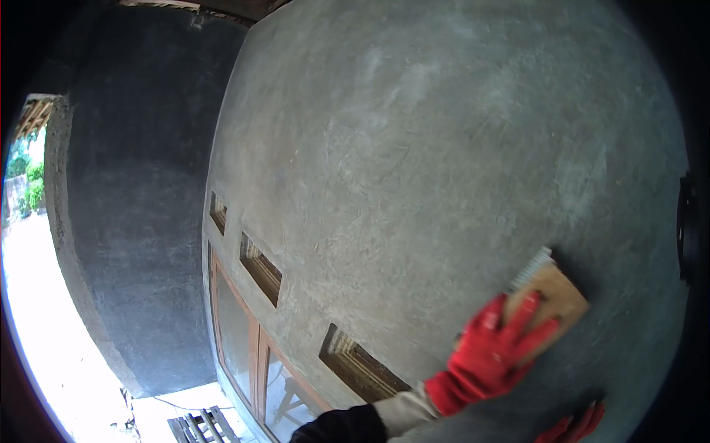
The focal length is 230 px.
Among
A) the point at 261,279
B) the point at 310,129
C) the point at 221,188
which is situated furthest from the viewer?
the point at 221,188

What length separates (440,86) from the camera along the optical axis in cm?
28.6

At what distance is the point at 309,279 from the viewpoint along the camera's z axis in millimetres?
513

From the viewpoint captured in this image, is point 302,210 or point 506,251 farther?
point 302,210

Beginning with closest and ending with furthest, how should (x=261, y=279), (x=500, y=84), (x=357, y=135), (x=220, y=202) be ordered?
1. (x=500, y=84)
2. (x=357, y=135)
3. (x=261, y=279)
4. (x=220, y=202)

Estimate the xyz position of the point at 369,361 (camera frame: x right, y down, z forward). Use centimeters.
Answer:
(5.1, 33.8, 50.4)

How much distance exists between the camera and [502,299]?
0.224m

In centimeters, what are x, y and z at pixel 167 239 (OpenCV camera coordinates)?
(-111.5, 6.7, 106.7)

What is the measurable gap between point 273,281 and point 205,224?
789 millimetres

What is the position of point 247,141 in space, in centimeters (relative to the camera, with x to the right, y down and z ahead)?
(-36.9, -31.4, 72.1)

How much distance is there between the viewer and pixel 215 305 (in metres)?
1.312

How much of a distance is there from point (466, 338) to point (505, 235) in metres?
0.141

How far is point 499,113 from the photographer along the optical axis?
234mm

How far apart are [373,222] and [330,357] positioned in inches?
15.38

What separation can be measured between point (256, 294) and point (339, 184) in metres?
0.517

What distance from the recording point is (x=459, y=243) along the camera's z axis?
0.293 m

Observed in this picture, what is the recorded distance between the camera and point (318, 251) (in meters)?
0.486

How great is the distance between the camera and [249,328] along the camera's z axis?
0.886 meters

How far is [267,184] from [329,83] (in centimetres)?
33.5

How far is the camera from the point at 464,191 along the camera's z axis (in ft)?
0.932

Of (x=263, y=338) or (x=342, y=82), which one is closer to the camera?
(x=342, y=82)

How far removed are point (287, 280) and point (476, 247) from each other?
47.0cm

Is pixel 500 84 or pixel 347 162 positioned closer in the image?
pixel 500 84
